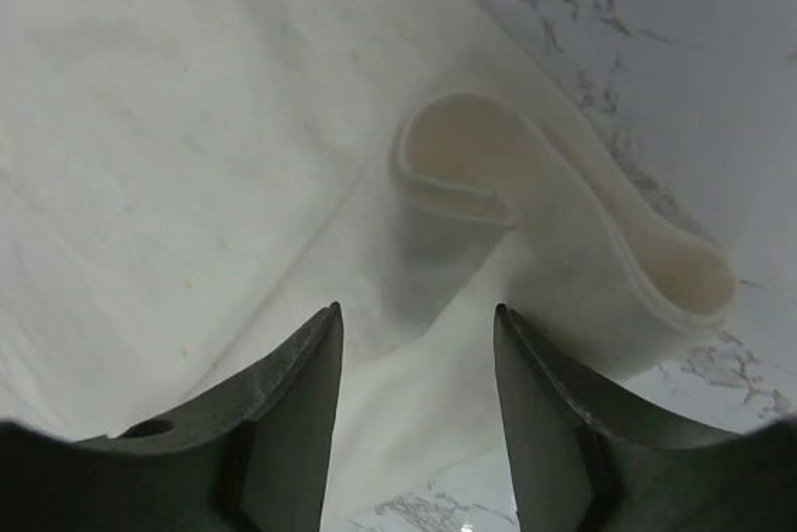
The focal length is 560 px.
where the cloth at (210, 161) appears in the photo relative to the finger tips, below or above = above
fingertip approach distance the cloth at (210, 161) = 6.1 centimeters
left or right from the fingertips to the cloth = left
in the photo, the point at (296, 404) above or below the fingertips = below
